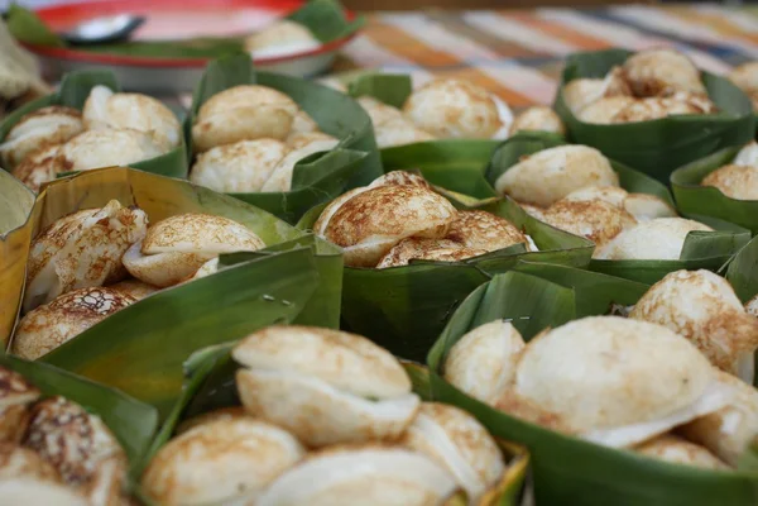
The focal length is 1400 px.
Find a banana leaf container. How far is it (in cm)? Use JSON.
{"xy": [196, 302], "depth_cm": 42.6}
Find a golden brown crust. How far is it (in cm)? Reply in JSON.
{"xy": [384, 220], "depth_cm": 47.5}
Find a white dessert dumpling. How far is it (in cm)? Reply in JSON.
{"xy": [617, 380], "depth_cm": 38.0}
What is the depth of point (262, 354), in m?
0.375
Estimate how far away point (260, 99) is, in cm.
60.9
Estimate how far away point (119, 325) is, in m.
0.426
